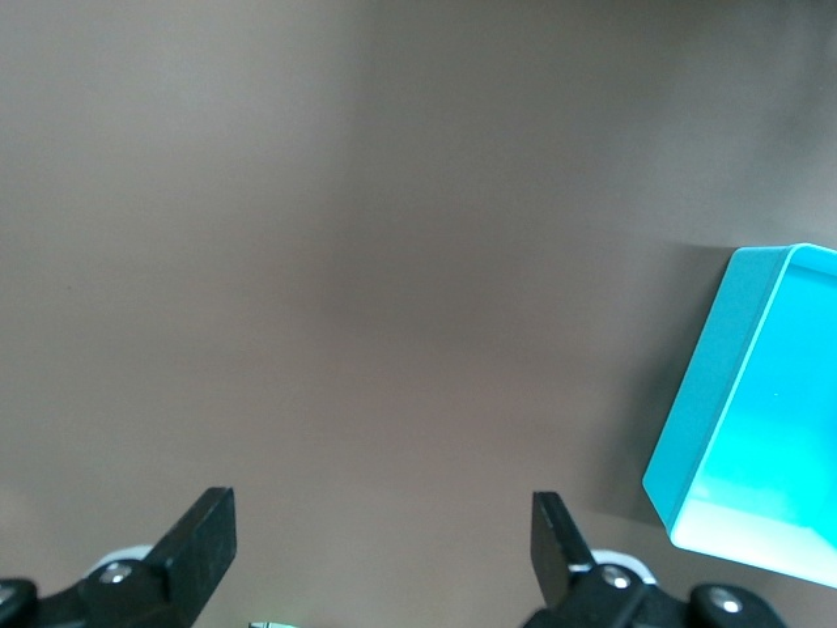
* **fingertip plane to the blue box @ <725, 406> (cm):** 30.7
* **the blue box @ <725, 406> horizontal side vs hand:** right
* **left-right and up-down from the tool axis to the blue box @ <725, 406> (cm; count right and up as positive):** [30.3, -6.2]
